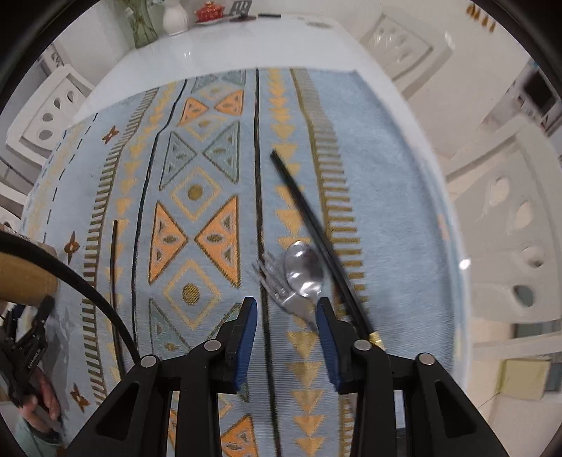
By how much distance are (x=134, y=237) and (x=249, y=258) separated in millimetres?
129

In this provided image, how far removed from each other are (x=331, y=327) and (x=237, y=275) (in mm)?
109

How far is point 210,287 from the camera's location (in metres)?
0.180

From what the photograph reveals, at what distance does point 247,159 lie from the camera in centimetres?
21.3

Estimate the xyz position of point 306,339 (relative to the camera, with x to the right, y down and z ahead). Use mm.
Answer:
(20, 75, 169)

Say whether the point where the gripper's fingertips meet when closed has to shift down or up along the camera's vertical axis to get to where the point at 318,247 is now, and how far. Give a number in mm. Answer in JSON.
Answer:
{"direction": "up", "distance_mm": 38}

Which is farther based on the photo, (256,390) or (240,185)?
(240,185)

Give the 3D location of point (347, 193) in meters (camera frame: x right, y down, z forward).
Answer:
(0.066, -0.056, 0.205)

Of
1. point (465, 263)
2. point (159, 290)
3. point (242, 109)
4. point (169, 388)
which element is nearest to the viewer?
point (169, 388)

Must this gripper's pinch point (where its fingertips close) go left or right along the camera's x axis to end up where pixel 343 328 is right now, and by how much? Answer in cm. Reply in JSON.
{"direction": "right", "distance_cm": 2.7}

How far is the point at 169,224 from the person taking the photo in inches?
7.66

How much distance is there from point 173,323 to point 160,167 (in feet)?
0.571

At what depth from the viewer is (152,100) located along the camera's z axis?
26.4 centimetres

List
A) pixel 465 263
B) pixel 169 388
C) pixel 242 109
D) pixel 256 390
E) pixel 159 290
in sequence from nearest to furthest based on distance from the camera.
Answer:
pixel 169 388 < pixel 256 390 < pixel 159 290 < pixel 465 263 < pixel 242 109

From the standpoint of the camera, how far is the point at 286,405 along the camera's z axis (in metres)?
0.153

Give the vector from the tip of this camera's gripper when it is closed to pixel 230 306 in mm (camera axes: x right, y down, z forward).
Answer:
(-45, 12, 47)

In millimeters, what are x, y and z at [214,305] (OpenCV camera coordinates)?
(-59, 49, 176)

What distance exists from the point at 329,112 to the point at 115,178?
0.298 m

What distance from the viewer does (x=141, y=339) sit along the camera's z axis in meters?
0.164

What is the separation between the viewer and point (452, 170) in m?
0.307

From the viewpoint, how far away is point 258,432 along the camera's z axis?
0.470ft

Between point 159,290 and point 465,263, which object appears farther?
point 465,263

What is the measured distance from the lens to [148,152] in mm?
216

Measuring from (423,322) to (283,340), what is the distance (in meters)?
0.135

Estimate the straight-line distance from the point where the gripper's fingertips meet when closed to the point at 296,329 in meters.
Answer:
0.053

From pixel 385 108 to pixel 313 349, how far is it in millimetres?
330

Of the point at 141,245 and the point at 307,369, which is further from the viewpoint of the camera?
the point at 141,245
